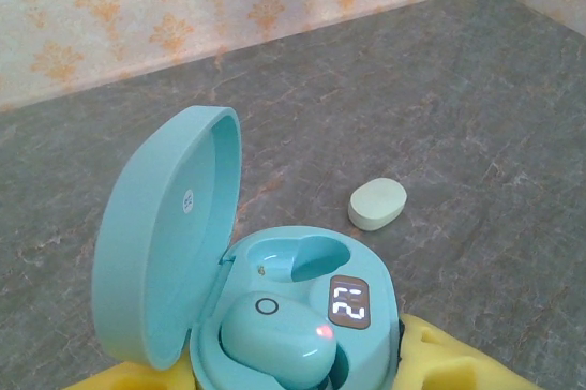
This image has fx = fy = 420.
Input: After the wrist spins the camera 180 degrees about its viewing axis, where does the open light blue charging case seen at (179,246) appear, left or right?
[A] right
[B] left
Output: A
Input: Starting from the centre of the picture, which direction leads away from the open light blue charging case seen at (179,246), right or left?
[A] left
[B] right
Output: B
